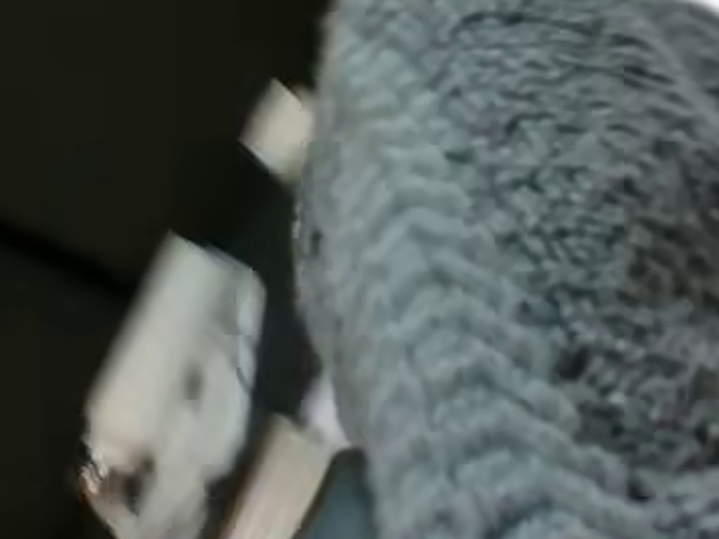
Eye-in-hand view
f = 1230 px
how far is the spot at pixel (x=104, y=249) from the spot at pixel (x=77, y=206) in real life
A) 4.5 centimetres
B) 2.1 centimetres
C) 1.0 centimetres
A
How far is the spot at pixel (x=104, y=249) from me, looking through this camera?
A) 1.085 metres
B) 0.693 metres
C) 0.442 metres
A
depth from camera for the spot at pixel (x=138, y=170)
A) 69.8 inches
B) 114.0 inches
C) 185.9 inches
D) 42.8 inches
D
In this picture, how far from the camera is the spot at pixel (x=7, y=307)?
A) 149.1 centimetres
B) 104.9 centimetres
B
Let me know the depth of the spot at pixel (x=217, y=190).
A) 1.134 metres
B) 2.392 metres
A
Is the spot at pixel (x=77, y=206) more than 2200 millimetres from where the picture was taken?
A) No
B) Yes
A
